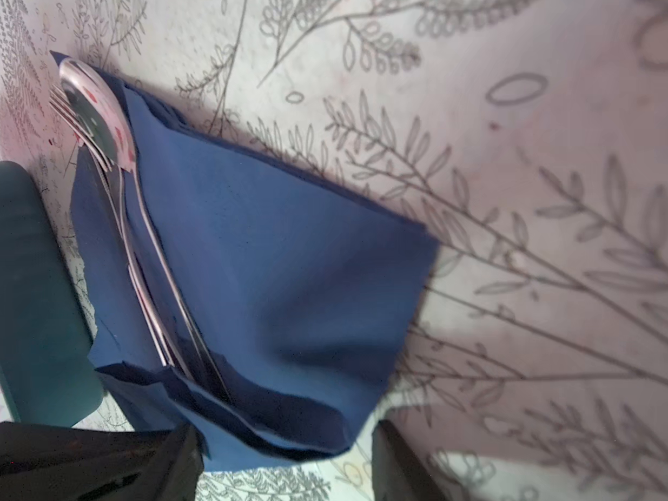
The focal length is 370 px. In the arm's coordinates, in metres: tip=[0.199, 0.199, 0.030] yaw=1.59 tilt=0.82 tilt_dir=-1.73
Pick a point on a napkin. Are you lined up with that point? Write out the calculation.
Napkin: at (299, 269)
Where the gripper would land if it went straight down: (323, 409)
Gap right in the picture ≈ -0.009 m
Gap up in the picture ≈ 0.038 m
Picture right, in the arm's axes = (cos(yaw), sin(yaw)) = (cos(1.59), sin(1.59)) = (-0.019, 1.000)
Picture up, in the arm's axes = (-sin(yaw), cos(yaw)) = (-1.000, -0.019)
Move = gap right · picture right + gap up · picture up = -0.009 · (-0.019, 1.000) + 0.038 · (-1.000, -0.019) = (-0.038, -0.010) m
Goal = tip + move = (0.199, 0.199) + (-0.038, -0.010) = (0.161, 0.189) m
Length of the move = √((-0.038)² + (-0.010)²) = 0.039 m
Lined up (within 0.02 m)? 0.039 ≥ 0.02, so no
